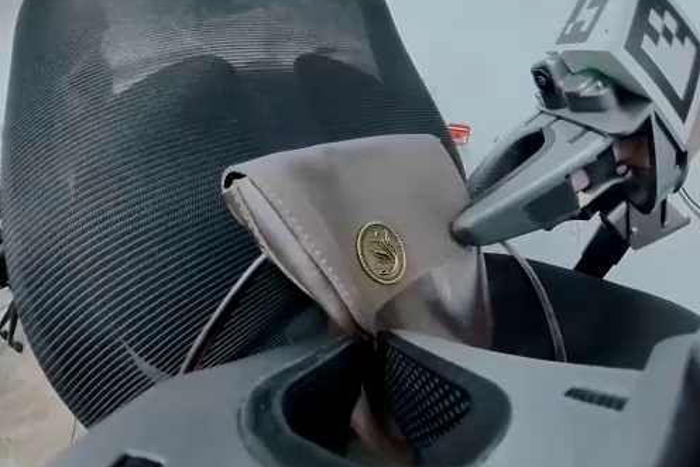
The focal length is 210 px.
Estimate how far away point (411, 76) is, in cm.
25.8
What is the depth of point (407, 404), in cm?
7.7
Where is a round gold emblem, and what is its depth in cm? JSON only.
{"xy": [381, 253], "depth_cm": 11.2}
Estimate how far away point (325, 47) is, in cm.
18.8
